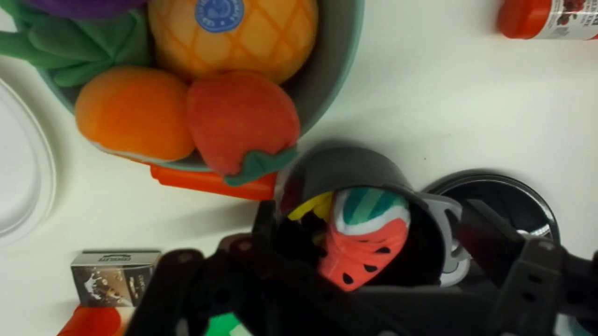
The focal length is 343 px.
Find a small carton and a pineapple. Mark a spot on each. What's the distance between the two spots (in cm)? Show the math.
Small carton: pixel (114, 282), depth ≈ 30.8 cm
Pineapple: pixel (239, 46), depth ≈ 16.9 cm
Offset across the image ≈ 21.2 cm
Depth offset = 30.8 − 16.9 = 13.9 cm
Distance = √(offset across the image² + depth offset²) = √(21.2² + 13.9²) = 25.4 cm
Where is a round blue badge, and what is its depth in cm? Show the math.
Position in the image: (219, 14)
Opposite edges: (195, 16), (243, 16)
Size in the image = 243 − 195 = 48 px
Physical size ≈ 2.3 cm
Distance = focal length × physical size ÷ size in the image = 343 × 2.3 ÷ 48 = 16.4 cm
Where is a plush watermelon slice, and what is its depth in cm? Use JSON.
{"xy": [369, 238], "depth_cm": 20.7}
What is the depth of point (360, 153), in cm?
26.0
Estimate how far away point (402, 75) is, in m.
0.26
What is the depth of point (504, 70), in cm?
25.5
